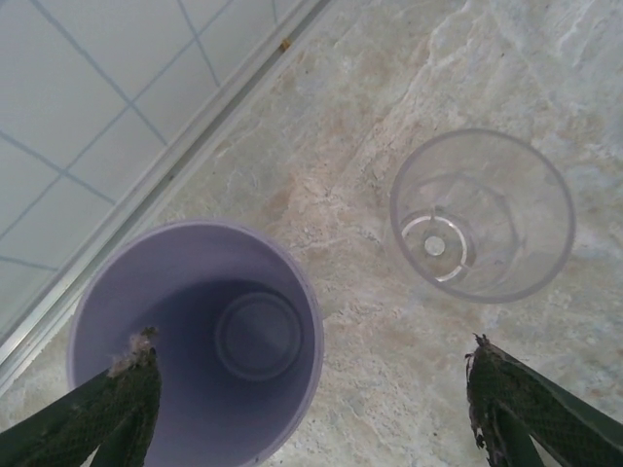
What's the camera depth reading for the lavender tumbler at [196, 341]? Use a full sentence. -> The estimated depth of the lavender tumbler at [196, 341] from the camera is 22.1 centimeters.
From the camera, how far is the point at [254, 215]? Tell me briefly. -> The depth of the point at [254, 215] is 27.2 centimeters.
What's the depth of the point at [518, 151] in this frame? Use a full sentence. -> The camera is separated from the point at [518, 151] by 18.3 centimeters.
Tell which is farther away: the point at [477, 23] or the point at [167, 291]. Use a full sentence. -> For the point at [477, 23] versus the point at [167, 291], the deeper object is the point at [477, 23].
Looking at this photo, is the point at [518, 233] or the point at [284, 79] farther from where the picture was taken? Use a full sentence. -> Of the point at [518, 233] and the point at [284, 79], the camera is farther from the point at [284, 79].
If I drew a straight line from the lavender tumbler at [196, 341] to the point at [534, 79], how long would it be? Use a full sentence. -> The segment joining the lavender tumbler at [196, 341] and the point at [534, 79] has a length of 30.6 centimeters.
